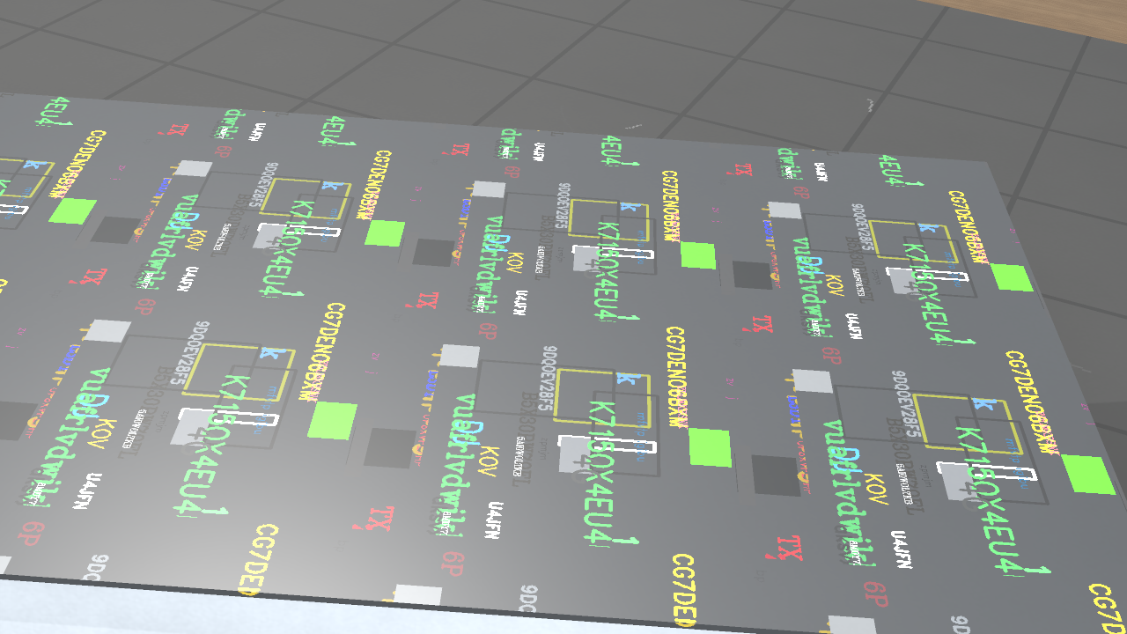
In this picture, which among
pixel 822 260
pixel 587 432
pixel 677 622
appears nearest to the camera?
pixel 677 622

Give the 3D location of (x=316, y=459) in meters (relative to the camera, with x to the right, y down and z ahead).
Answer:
(-0.036, 0.021, 0.228)

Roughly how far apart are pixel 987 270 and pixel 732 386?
0.215 ft

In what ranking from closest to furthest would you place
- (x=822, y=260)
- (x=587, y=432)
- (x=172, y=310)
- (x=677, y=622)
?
(x=677, y=622)
(x=587, y=432)
(x=172, y=310)
(x=822, y=260)

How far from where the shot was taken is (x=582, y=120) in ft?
1.24

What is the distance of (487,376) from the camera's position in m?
0.25

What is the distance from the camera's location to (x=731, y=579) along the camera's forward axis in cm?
21.1

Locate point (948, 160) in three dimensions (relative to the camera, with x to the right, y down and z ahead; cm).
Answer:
(8.1, -3.3, 32.3)

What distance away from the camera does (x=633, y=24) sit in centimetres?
43.0

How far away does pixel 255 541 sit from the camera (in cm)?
21.2

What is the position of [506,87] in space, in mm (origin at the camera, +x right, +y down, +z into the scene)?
(-14, -58, 390)

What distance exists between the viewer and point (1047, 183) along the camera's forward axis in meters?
0.36

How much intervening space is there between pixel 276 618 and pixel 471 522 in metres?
0.03

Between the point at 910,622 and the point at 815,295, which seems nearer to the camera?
the point at 910,622

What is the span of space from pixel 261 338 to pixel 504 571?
68 mm

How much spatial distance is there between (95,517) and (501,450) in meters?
0.06

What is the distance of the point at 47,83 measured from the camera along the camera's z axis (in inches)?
14.85

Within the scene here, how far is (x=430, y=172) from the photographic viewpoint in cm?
30.5

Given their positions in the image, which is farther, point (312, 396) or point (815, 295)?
point (815, 295)

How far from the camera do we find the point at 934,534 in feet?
0.73

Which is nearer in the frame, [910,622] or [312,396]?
[910,622]

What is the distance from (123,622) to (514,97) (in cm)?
20.6
